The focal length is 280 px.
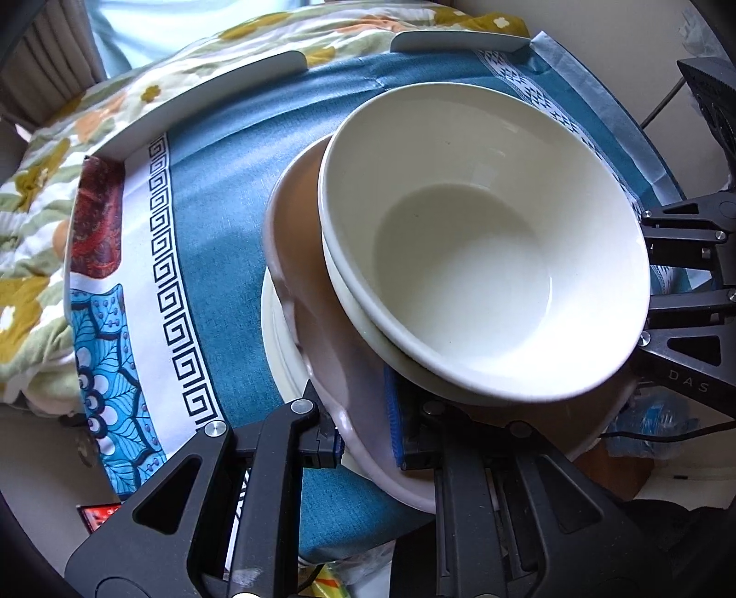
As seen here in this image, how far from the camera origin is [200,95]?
207 millimetres

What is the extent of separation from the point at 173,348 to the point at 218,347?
37 mm

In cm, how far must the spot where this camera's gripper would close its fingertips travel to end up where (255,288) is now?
8.9

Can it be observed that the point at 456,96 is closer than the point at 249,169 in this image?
Yes

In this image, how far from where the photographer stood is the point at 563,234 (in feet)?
0.342

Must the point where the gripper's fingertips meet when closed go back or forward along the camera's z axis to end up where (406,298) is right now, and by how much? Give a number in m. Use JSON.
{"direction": "back", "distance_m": 0.025}

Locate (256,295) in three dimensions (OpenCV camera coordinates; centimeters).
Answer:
(-7.1, 0.7, 17.0)

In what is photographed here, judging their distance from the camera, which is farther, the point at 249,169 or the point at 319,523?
the point at 249,169

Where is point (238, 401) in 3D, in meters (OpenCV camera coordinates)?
(-0.078, 0.070, 0.146)

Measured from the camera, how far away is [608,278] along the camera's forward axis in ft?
0.265

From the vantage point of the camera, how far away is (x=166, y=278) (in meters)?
0.169

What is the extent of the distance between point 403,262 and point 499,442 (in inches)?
2.90

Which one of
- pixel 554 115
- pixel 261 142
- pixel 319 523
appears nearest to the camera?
pixel 319 523

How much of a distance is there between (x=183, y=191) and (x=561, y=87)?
0.529 m

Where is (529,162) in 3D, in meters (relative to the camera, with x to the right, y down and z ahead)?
(0.072, -0.055, 0.104)

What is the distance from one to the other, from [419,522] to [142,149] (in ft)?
1.337

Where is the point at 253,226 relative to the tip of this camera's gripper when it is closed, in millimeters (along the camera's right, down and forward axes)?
(-81, -75, 55)

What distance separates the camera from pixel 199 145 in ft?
0.690

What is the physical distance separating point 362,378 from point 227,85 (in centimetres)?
30.8

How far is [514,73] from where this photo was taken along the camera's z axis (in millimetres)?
292

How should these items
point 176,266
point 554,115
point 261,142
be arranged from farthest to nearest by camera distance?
point 554,115 → point 261,142 → point 176,266

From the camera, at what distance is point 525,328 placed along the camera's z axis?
101 mm

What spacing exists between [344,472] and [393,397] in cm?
9.0

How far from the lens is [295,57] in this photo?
0.224m

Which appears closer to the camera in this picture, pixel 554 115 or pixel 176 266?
pixel 176 266

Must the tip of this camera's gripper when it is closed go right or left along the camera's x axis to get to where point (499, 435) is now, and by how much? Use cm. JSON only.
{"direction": "right", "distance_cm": 3.8}

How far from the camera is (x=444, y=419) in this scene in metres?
0.073
